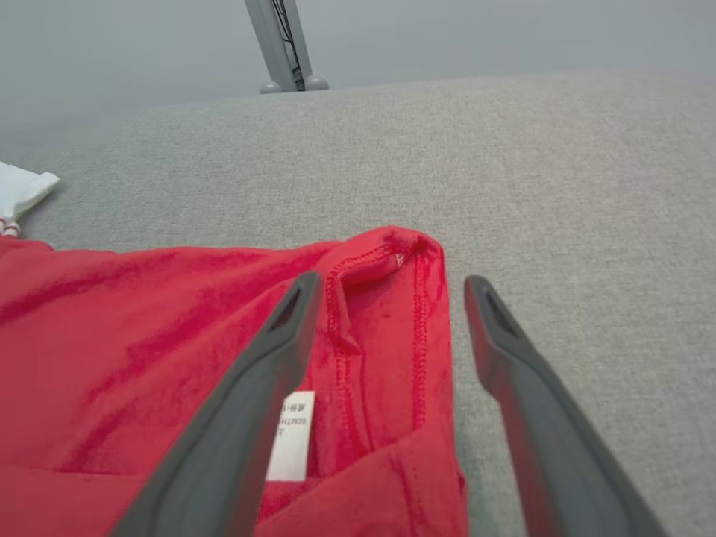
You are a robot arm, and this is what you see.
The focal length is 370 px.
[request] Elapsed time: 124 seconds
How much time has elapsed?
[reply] The elapsed time is 124 seconds.
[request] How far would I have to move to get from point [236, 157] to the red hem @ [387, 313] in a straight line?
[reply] Around 17.8 centimeters, point to point.
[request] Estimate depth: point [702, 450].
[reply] Around 12.3 centimeters.
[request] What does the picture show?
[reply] Two dark gripper fingers are held over a crumpled red piece of fabric with a white tag, lying on a grey textured surface.
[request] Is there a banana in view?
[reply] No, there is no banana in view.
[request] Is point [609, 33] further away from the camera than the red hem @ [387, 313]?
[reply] Yep.
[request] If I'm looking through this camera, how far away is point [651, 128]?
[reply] Roughly 23.7 centimeters from the viewpoint.
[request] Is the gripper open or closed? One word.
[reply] Open
